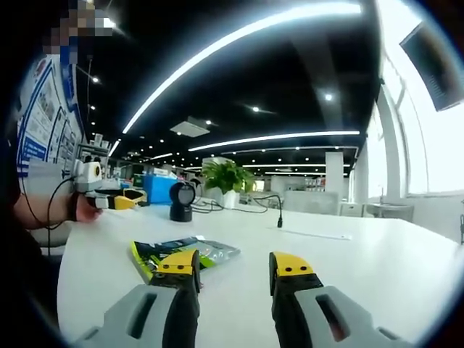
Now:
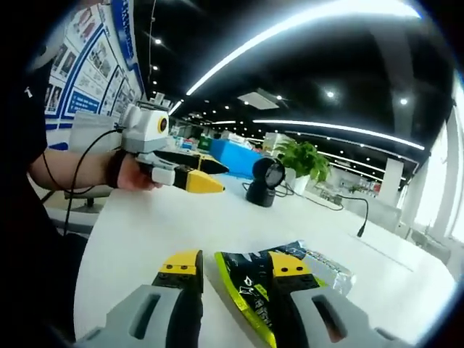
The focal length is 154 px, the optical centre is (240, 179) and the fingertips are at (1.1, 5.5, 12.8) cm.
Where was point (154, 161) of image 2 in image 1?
[95, 195]
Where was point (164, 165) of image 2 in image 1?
[101, 196]
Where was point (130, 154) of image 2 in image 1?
[81, 193]
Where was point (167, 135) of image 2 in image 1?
[101, 178]
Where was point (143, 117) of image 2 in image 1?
[85, 167]
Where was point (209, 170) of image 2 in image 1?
[131, 196]
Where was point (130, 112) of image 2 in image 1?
[77, 165]
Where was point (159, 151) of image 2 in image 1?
[98, 190]
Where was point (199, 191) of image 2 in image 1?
[123, 208]
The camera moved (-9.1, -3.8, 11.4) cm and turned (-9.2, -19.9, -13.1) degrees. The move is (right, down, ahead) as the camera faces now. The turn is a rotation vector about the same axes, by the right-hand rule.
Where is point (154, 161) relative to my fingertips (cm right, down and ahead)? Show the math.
Same point in image 1: (95, 195)
Lens distortion: too large to triangulate
Depth ≈ 18.2 cm
Right of the camera ≈ -11.6 cm
Down from the camera ≈ -2.4 cm
From the fingertips = (right, down, depth) - fingertips = (-11.6, -2.4, 18.2) - (1.1, 5.5, 12.8) = (-12.7, -7.9, 5.4) cm
Would the fingertips close on that exact spot? no
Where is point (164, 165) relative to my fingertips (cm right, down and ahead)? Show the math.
Same point in image 1: (101, 196)
Lens distortion: too large to triangulate
Depth ≈ 18.0 cm
Right of the camera ≈ -9.7 cm
Down from the camera ≈ -1.8 cm
From the fingertips = (right, down, depth) - fingertips = (-9.7, -1.8, 18.0) - (1.1, 5.5, 12.8) = (-10.8, -7.3, 5.2) cm
Would the fingertips close on that exact spot? no
